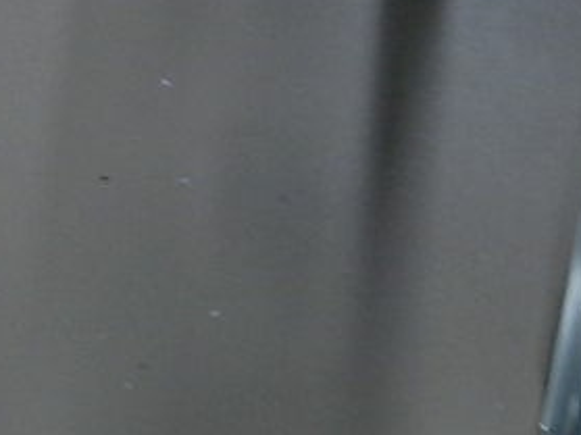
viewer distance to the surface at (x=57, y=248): 371 millimeters
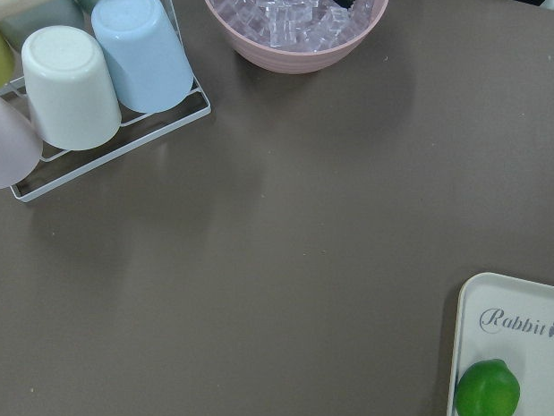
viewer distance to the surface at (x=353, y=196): 473 millimeters
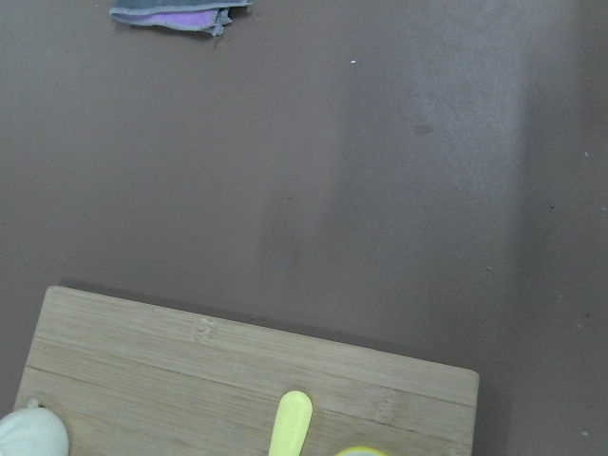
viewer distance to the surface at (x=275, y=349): 303 millimeters
